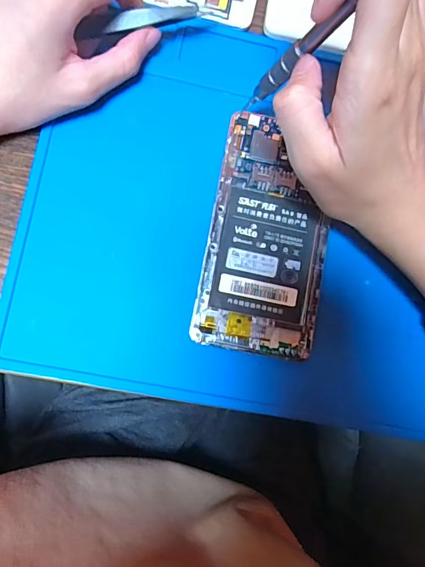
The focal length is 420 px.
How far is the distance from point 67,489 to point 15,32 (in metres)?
0.292

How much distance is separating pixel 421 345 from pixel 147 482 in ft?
0.840

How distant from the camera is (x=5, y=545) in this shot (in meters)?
0.234

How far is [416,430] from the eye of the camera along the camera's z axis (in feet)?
0.833

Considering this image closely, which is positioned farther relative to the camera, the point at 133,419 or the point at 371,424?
the point at 133,419

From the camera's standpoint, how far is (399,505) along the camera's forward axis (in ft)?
1.573

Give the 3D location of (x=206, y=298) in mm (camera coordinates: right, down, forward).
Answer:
(-4, 8, 237)

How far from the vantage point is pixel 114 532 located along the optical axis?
12.18 inches

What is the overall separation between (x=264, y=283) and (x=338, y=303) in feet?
0.157

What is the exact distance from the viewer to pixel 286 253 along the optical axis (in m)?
0.248

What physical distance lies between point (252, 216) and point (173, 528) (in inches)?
10.76

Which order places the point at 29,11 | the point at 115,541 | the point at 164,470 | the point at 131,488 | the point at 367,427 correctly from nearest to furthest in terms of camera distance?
the point at 29,11, the point at 367,427, the point at 115,541, the point at 131,488, the point at 164,470

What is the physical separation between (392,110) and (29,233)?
194 millimetres

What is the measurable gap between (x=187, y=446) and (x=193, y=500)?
0.338ft

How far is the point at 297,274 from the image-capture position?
0.247m

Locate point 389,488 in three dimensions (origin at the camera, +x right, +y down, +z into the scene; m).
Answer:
(0.210, 0.244, 0.493)

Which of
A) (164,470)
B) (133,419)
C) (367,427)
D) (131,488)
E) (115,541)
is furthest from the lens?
(133,419)

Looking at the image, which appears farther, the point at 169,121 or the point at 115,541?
the point at 115,541

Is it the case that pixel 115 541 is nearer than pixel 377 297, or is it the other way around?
pixel 377 297

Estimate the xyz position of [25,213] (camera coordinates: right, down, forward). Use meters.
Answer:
(-0.106, -0.040, 0.236)

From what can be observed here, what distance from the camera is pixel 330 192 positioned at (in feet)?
0.668

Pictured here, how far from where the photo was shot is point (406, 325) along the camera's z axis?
0.259 meters

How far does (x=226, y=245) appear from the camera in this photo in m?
0.244
